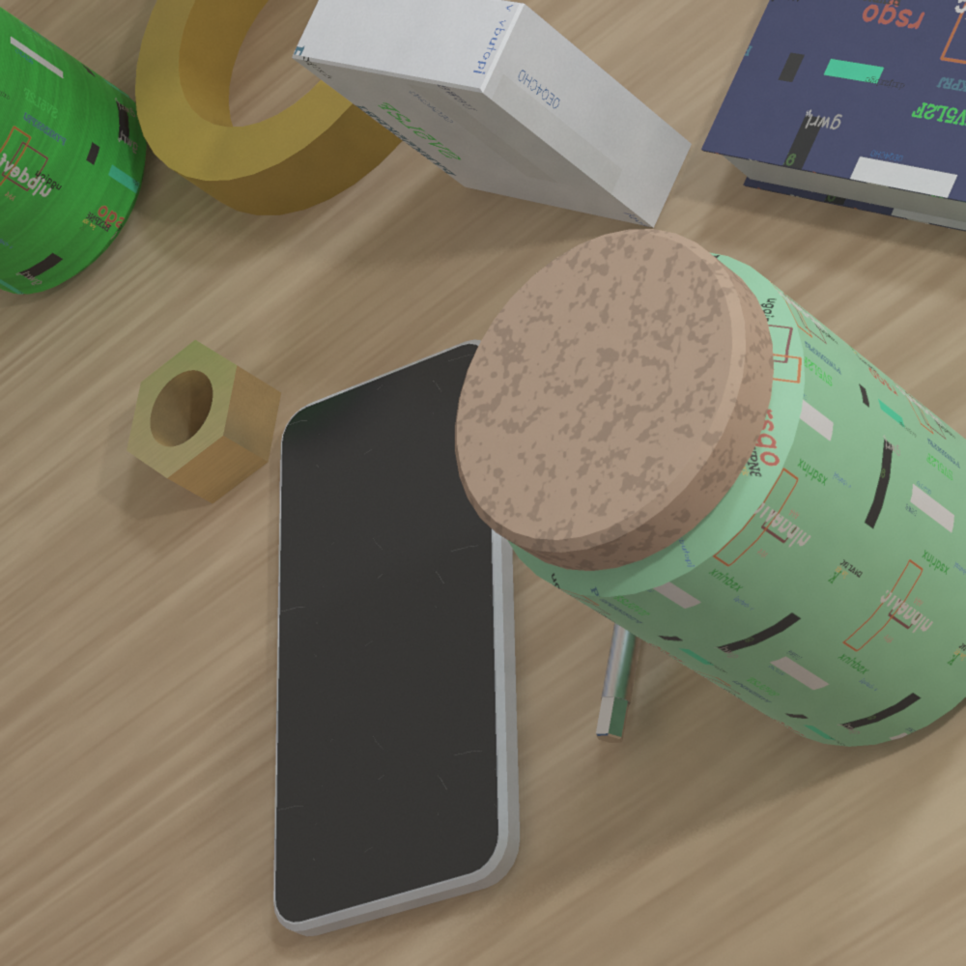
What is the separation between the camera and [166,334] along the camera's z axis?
92.6 cm

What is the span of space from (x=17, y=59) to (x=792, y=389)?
37.4 cm

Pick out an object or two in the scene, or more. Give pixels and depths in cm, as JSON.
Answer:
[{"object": "nut", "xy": [223, 431], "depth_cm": 86.2}, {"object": "jar", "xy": [724, 484], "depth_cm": 61.6}]

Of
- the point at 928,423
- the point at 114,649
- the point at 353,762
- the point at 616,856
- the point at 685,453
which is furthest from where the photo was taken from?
the point at 114,649

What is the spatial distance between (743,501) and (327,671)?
224mm

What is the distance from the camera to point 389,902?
77.4 centimetres

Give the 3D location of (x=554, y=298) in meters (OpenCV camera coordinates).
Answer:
(0.015, -0.040, 0.650)

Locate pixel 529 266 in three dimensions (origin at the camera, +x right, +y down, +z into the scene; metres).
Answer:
(0.013, -0.061, 0.842)

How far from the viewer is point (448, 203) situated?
872mm

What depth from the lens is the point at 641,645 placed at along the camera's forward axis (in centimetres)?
76.5

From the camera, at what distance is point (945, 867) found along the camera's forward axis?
0.687m

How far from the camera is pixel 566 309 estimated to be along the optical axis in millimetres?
647

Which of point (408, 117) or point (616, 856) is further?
point (408, 117)

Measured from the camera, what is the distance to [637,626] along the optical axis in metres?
0.653

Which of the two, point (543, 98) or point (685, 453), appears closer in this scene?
point (685, 453)

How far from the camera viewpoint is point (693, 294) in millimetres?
626

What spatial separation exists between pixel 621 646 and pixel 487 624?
1.99 inches

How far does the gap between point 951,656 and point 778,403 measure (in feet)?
0.306
